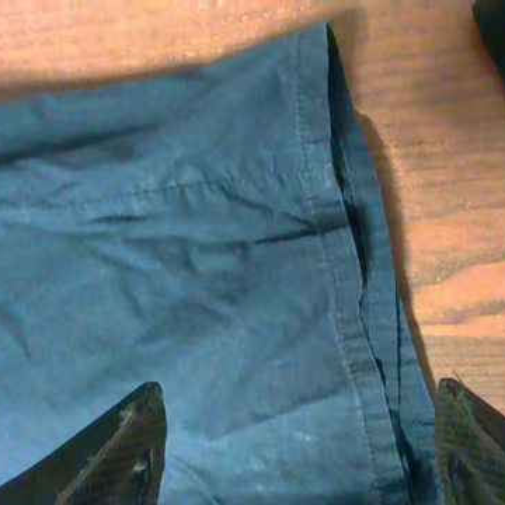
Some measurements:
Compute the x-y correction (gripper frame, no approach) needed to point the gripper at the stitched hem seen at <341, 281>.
right: 22mm, then down: 35mm

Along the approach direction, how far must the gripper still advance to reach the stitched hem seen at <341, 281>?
125mm

